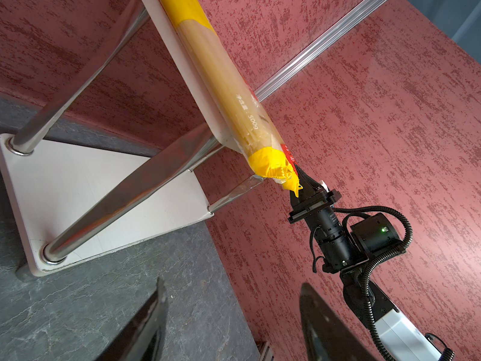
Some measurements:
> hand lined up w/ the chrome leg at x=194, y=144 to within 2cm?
No.
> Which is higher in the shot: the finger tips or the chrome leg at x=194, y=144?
The chrome leg at x=194, y=144 is higher in the shot.
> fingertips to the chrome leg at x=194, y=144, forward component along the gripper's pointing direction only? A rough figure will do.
Estimated 13cm.
